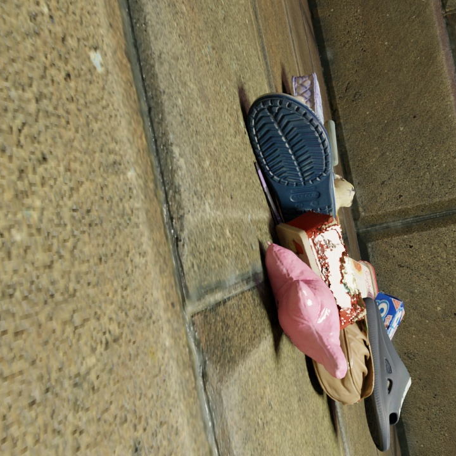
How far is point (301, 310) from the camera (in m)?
0.70
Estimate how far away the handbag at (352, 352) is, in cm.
95.6
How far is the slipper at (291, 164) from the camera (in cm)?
86.2
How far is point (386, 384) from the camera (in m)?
0.98
